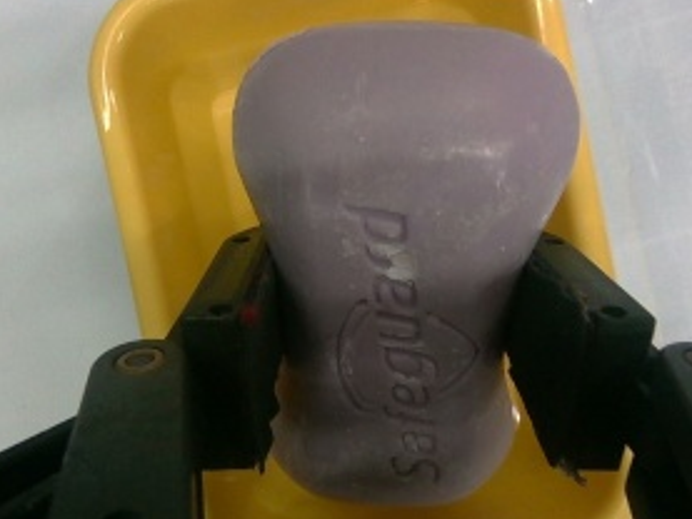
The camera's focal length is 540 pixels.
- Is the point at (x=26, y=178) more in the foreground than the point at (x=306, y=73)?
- no
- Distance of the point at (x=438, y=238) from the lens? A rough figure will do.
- 76 mm
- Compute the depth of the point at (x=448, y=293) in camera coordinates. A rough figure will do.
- 80 mm
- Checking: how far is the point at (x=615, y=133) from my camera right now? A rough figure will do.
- 135 mm
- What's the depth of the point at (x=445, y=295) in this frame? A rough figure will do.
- 80 mm
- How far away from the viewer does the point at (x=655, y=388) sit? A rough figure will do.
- 69 mm
